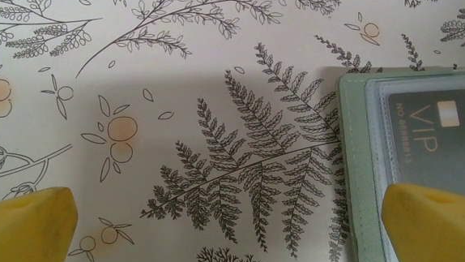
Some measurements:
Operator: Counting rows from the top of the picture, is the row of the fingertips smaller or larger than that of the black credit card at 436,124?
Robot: larger
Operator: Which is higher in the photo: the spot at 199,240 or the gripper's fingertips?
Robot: the gripper's fingertips
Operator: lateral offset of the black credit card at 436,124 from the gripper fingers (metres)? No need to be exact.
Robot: 0.09 m to the right
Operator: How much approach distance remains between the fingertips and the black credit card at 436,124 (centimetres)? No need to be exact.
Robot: about 4 cm
